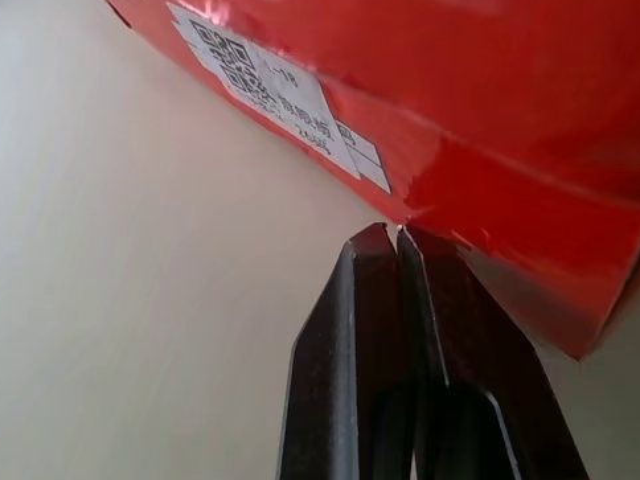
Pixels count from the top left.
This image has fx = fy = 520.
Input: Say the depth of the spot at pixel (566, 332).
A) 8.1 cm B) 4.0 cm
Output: A) 8.1 cm
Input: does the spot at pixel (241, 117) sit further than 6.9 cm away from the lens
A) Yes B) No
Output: A) Yes
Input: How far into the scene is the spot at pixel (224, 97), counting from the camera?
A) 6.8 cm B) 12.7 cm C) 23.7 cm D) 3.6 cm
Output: B) 12.7 cm
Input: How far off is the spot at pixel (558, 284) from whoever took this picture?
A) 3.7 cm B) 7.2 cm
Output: B) 7.2 cm
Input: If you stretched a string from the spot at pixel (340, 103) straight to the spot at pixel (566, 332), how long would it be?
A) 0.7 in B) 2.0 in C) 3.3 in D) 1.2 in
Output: B) 2.0 in
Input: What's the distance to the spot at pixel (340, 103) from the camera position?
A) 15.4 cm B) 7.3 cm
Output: B) 7.3 cm
